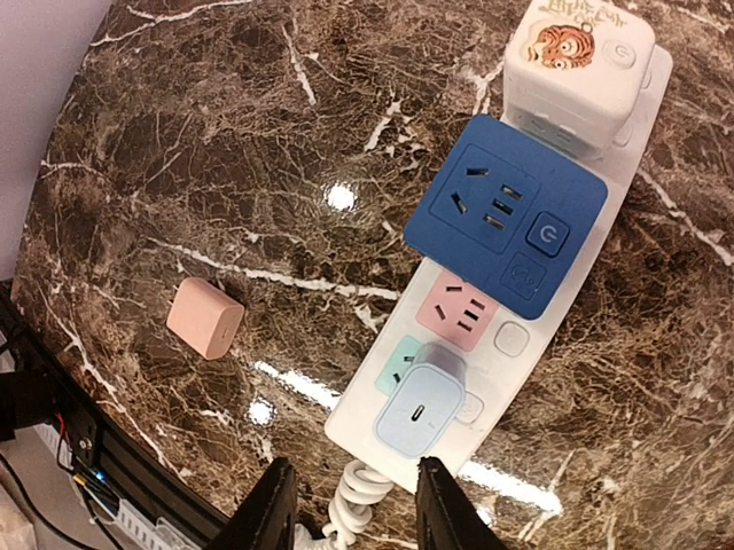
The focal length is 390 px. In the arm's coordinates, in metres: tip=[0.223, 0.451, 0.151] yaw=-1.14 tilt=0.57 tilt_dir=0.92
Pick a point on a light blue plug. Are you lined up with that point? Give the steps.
Light blue plug: at (427, 400)
Going straight down, the gripper lands at: (404, 408)
Gap right in the image ~ 0.010 m
Gap up in the image ~ 0.004 m
Image right, in the arm's axes = (cos(yaw), sin(yaw)) = (cos(-1.14), sin(-1.14)) = (0.418, -0.909)
Image up, in the arm's axes = (-sin(yaw), cos(yaw)) = (0.909, 0.418)
Move = gap right * image right + gap up * image up = 0.010 * (0.418, -0.909) + 0.004 * (0.909, 0.418) = (0.008, -0.007) m
Goal = tip + move = (0.223, 0.451) + (0.008, -0.007) = (0.231, 0.444) m
Length of the move = sqrt(0.008**2 + (-0.007)**2) = 0.011 m
Lined up (within 0.02 m)? 0.011 < 0.02, so yes
